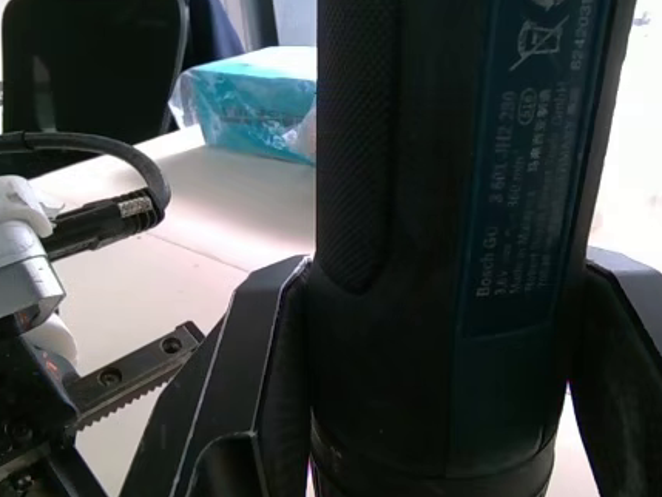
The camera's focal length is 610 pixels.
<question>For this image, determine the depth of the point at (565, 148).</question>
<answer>about 6.1 cm</answer>
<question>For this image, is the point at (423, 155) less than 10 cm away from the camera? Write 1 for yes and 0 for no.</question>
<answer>1</answer>
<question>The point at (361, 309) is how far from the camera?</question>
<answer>about 7.1 cm</answer>
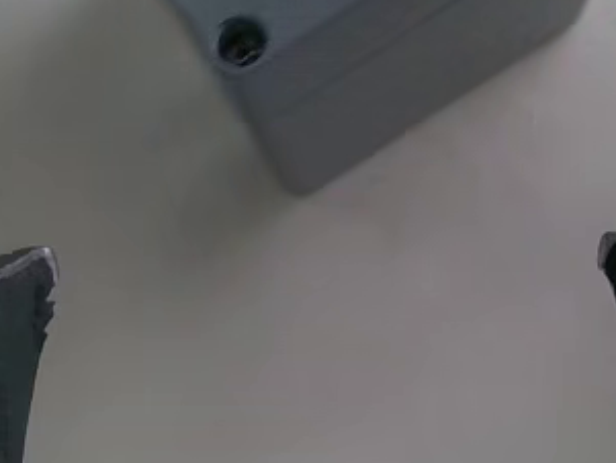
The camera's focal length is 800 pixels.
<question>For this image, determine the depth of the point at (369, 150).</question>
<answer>about 15.8 cm</answer>
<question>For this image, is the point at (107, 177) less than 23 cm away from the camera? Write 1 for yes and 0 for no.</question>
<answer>1</answer>
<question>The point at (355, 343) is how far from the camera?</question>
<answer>about 15.2 cm</answer>
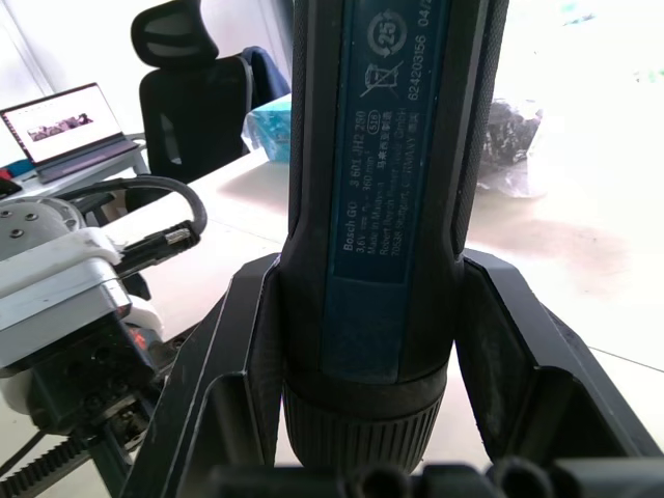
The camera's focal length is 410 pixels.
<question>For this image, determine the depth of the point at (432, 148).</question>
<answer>about 6.3 cm</answer>
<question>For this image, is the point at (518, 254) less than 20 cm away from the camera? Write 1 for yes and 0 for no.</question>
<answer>0</answer>
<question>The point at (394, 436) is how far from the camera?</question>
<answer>about 8.2 cm</answer>
